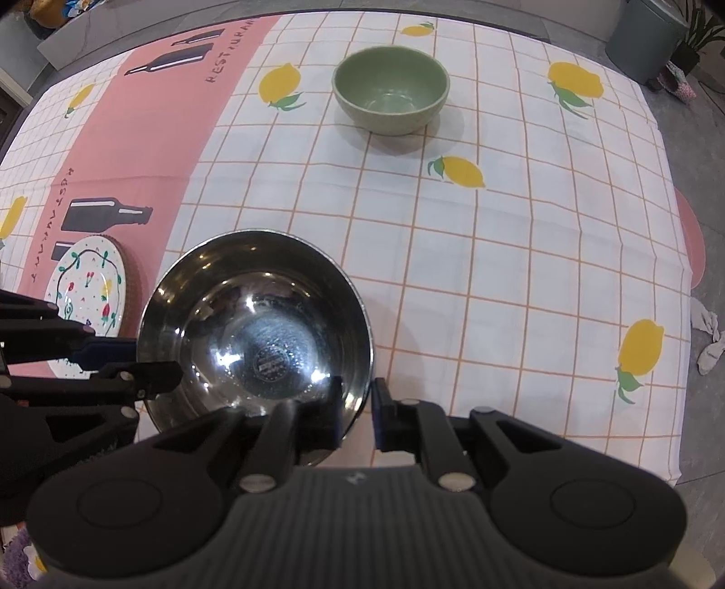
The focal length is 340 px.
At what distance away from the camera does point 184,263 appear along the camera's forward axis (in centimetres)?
15.9

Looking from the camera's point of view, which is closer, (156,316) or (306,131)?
(156,316)

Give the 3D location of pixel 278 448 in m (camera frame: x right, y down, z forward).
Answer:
(-0.018, 0.032, 0.068)

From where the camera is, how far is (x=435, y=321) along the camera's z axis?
0.25 metres

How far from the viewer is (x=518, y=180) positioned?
0.27m

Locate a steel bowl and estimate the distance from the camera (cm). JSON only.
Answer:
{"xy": [254, 326], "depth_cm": 18.6}

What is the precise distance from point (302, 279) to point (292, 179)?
14.9 centimetres

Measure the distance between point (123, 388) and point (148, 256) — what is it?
8.43 inches

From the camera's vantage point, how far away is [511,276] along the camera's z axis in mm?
250

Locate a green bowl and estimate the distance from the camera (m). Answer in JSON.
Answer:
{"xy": [390, 90], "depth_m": 0.279}

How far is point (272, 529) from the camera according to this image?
0.141 ft

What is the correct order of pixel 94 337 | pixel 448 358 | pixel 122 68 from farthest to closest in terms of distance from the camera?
pixel 122 68, pixel 448 358, pixel 94 337

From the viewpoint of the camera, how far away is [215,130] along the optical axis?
0.30m

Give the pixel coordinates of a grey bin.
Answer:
(643,36)

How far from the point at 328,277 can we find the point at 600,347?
0.770ft

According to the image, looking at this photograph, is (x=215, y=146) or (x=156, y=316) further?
(x=215, y=146)

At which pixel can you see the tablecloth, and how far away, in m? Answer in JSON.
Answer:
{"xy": [498, 253], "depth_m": 0.255}

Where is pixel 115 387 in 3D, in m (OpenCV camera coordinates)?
(-0.098, 0.034, 0.109)

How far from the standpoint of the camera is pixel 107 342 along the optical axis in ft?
0.46

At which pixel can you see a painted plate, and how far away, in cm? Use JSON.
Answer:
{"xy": [91, 290], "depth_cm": 25.7}

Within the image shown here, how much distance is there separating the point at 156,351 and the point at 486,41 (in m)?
0.47

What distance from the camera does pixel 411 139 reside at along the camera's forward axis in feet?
0.92
